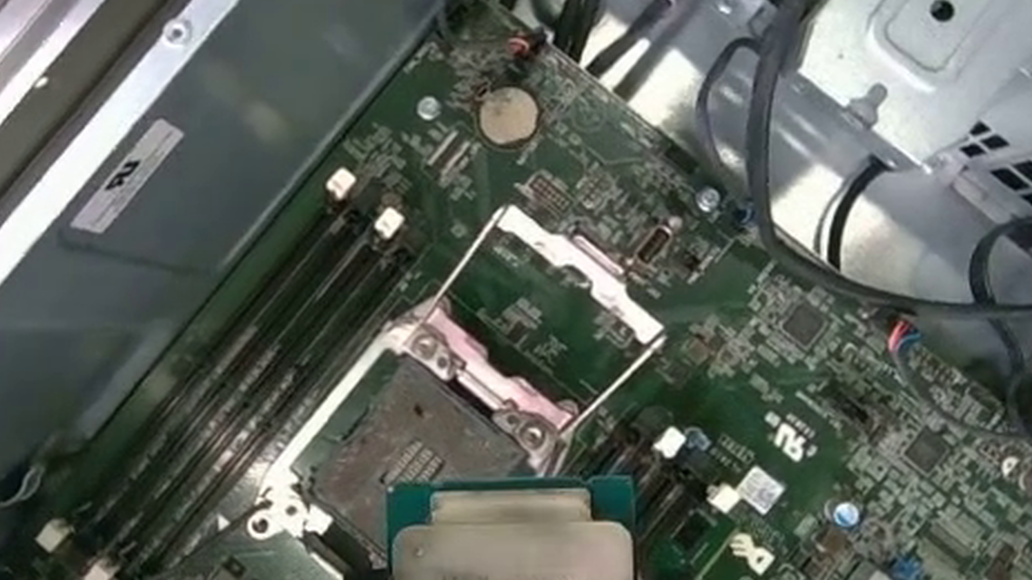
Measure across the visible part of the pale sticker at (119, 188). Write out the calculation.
Actual span ~ 3.1 cm
Edges: (83, 231), (172, 125)
Apparent span = sqrt((172 - 83)**2 + (231 - 125)**2) = 138 px
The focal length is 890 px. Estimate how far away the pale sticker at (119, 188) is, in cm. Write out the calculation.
Distance = focal length * actual span / apparent span = 890 * 3.1 / 138 = 20.0 cm
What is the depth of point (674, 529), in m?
0.29
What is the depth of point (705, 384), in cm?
29.9
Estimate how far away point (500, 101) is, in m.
0.30
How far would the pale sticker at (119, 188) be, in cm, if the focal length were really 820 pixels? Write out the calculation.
Distance = focal length * actual span / apparent span = 820 * 3.1 / 138 = 18.4 cm
